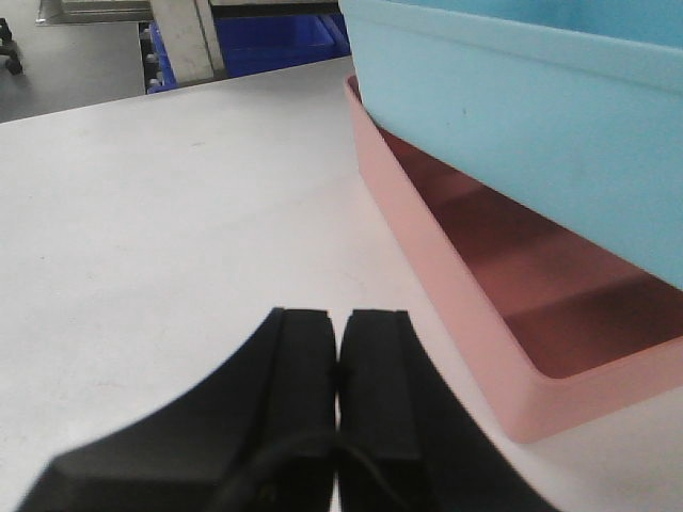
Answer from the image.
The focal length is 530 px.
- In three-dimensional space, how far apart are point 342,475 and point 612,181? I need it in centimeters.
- approx 21.6 cm
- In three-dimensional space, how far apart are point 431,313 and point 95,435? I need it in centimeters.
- approx 24.4 cm
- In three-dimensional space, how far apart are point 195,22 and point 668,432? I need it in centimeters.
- approx 62.7 cm
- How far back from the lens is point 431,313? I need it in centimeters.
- Looks like 40.3 cm.
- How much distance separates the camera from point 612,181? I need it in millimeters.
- I'd estimate 242 mm.
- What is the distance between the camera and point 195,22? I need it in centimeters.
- Point 195,22 sits about 65.4 cm away.
